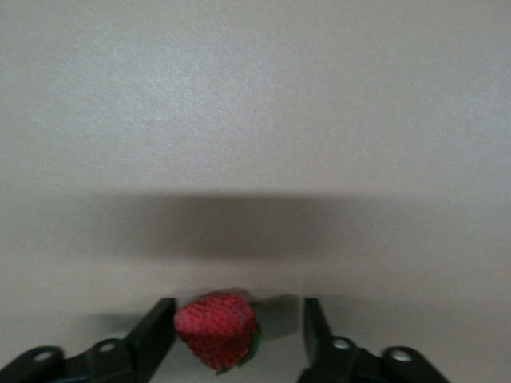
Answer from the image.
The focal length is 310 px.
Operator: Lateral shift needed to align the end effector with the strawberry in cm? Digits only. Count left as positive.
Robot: 0.6
